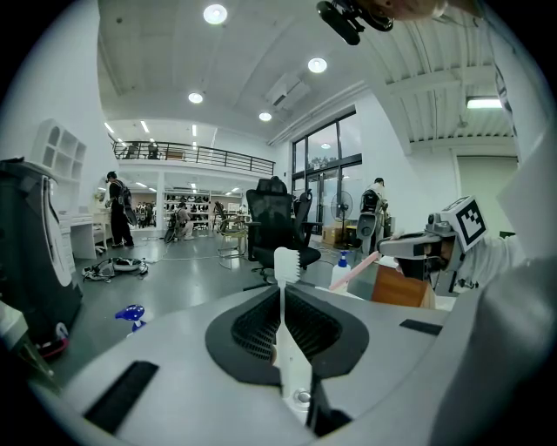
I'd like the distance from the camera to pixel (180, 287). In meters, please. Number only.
1.07
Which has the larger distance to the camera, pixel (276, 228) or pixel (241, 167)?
pixel (241, 167)
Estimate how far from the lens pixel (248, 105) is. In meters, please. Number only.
4.51
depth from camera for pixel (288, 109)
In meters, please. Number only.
4.82
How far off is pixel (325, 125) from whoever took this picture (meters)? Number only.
4.54
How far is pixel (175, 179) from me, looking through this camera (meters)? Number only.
4.65
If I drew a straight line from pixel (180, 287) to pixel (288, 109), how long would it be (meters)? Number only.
7.01
